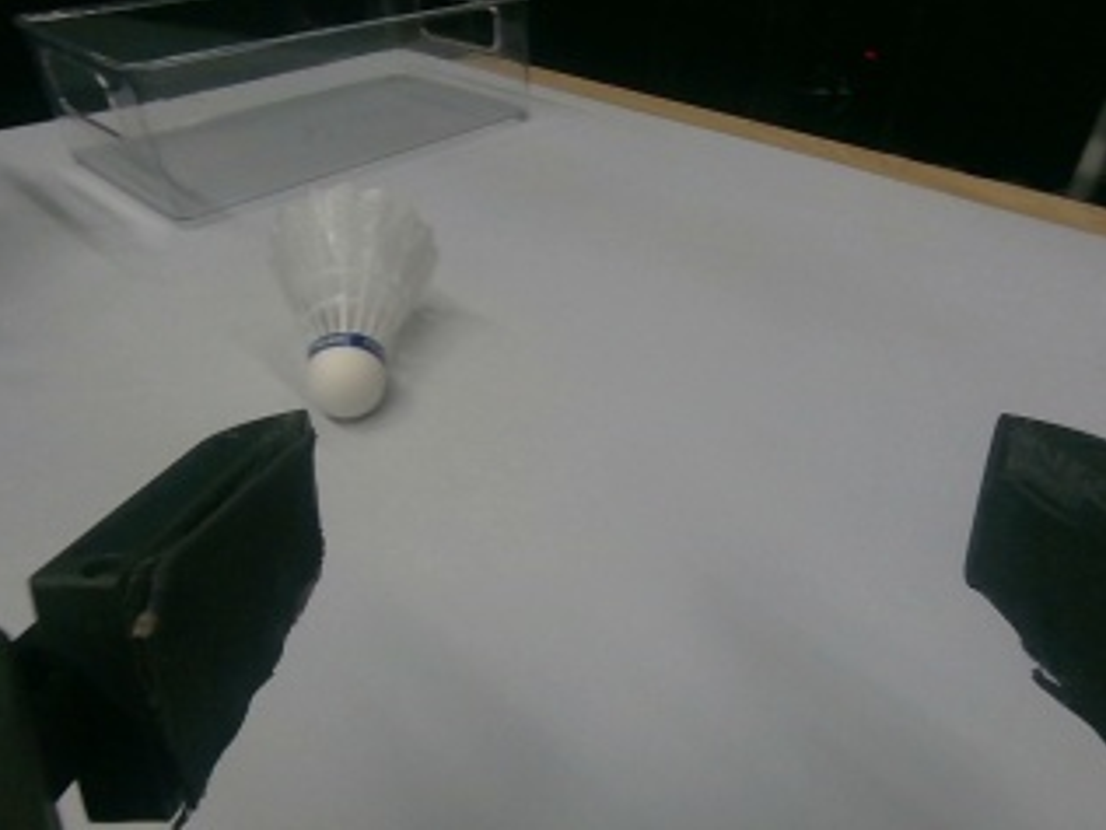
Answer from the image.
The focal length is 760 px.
Question: How much is the width of the white plastic shuttlecock?
A. 52 mm
B. 112 mm
C. 24 mm
Answer: A. 52 mm

Question: Along the viewing direction, how far away is the white plastic shuttlecock?
A. 62 mm
B. 130 mm
C. 576 mm
D. 273 mm
Answer: D. 273 mm

